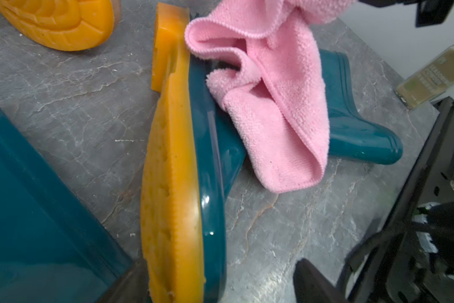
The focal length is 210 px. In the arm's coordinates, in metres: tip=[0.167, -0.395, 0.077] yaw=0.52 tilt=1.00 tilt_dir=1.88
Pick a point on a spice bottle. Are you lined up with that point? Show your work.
Spice bottle: pixel (446, 70)
Spot straight below the gripper: (222, 264)
Error right in the image ≈ 0.328 m
Error up in the image ≈ 0.224 m
Image right, in the arm's axes = (cos(yaw), sin(yaw)) = (cos(0.52), sin(0.52)) = (0.868, 0.497)
Image up, in the arm's axes = (-sin(yaw), cos(yaw)) = (-0.497, 0.868)
Move = error right × image right + error up × image up = 0.328 × (0.868, 0.497) + 0.224 × (-0.497, 0.868) = (0.173, 0.357) m
Goal = tip + move = (0.167, -0.395) + (0.173, 0.357) = (0.340, -0.038) m
Length of the move = √(0.173² + 0.357²) = 0.397 m
Lined up (within 0.02 m)? 0.397 ≥ 0.02, so no
